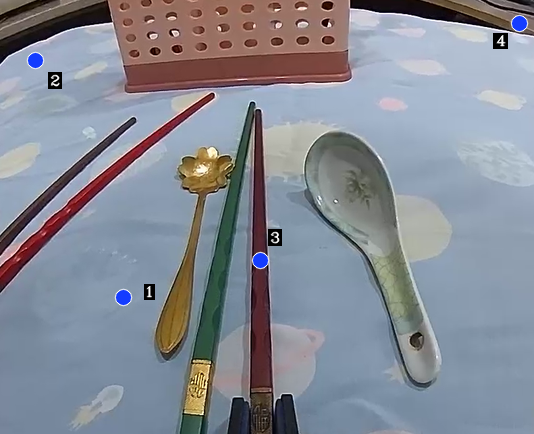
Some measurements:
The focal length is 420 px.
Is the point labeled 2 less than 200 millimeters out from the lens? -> No.
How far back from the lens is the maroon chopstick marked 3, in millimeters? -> Estimated at 169 millimeters.
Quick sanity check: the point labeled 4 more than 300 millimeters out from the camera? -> Yes.
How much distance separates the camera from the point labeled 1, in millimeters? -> Around 160 millimeters.
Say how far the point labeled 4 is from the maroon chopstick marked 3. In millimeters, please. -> That's roughly 649 millimeters.
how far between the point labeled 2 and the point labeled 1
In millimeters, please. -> Straight line: 451 millimeters.
